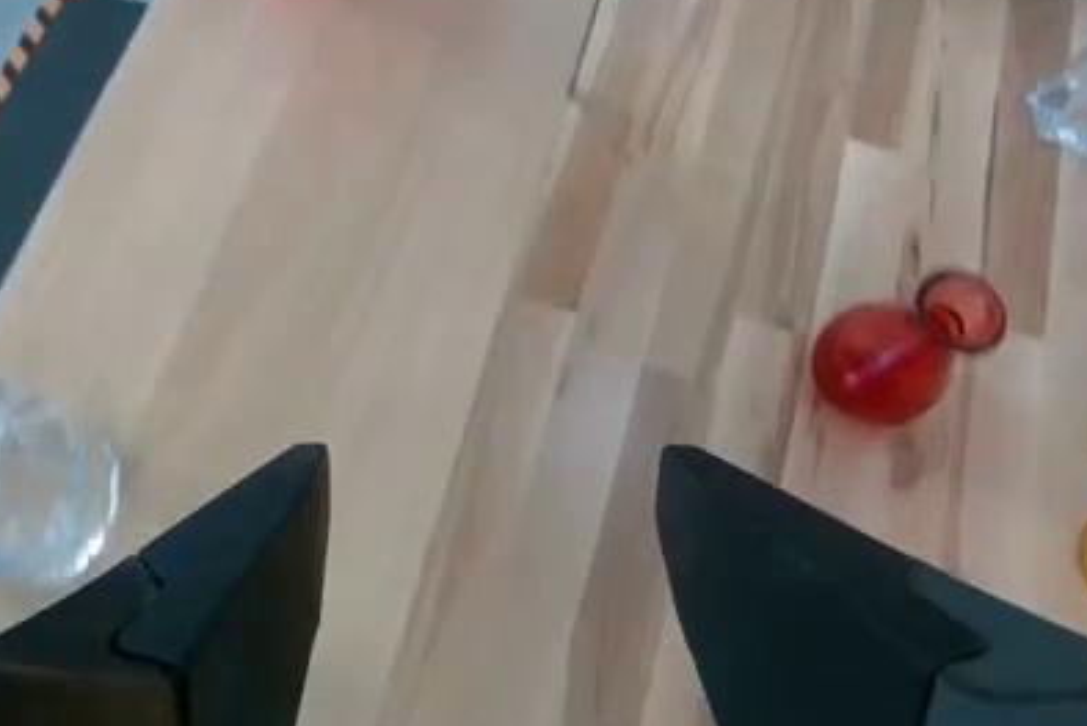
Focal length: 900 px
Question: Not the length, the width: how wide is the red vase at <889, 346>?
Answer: 5.3 cm.

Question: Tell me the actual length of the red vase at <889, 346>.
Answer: 9.8 cm.

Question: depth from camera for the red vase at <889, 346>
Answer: 44.9 cm.

